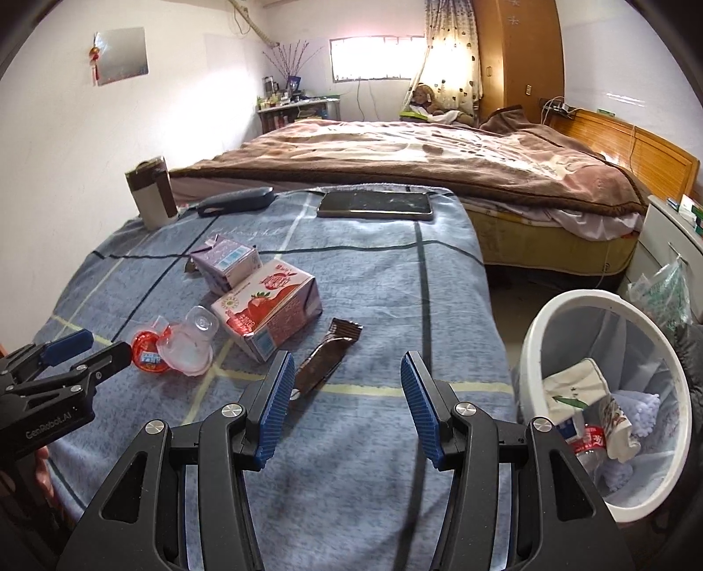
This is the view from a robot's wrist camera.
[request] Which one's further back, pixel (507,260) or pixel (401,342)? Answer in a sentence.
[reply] Of pixel (507,260) and pixel (401,342), the one sitting further away is pixel (507,260).
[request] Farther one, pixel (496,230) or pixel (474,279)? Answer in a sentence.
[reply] Ranking pixel (496,230) and pixel (474,279) by depth, the farther comes out as pixel (496,230).
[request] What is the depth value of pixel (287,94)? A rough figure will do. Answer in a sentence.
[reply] The camera sees pixel (287,94) at a depth of 2116 mm.
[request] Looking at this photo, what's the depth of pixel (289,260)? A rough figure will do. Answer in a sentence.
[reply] The camera depth at pixel (289,260) is 283 mm.
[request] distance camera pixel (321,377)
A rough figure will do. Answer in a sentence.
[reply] Along the camera's viewing axis, pixel (321,377) is 169 mm out.
